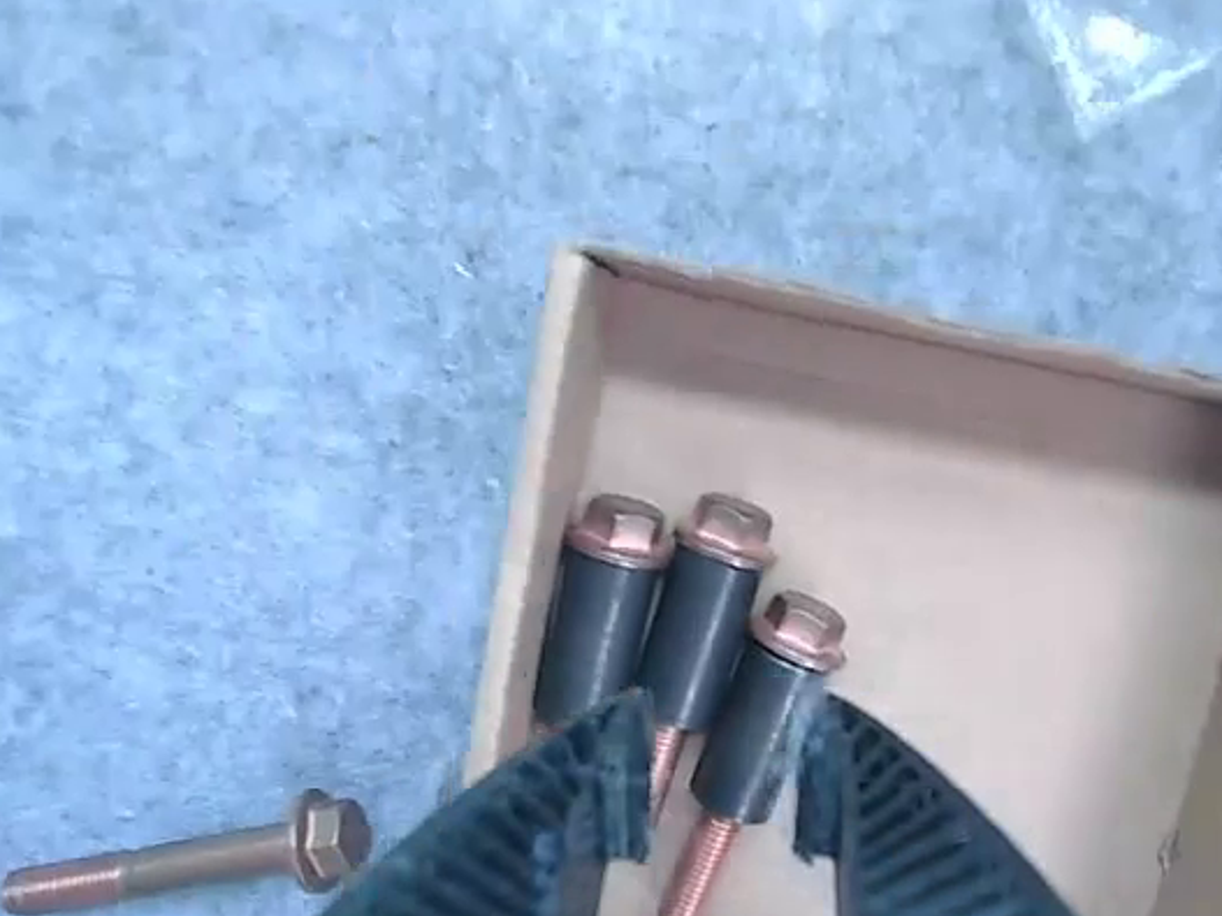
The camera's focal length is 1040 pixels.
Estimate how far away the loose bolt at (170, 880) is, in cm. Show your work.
Actual size ≈ 6.8 cm
Endpoints: (51, 913), (371, 826)
Apparent size = √((371 − 51)² + (913 − 826)²) = 332 px
Depth = focal length × actual size ÷ apparent size = 1040 × 6.8 ÷ 332 = 21.3 cm
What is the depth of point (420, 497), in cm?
21.0
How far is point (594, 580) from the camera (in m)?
0.196
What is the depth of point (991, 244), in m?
0.206
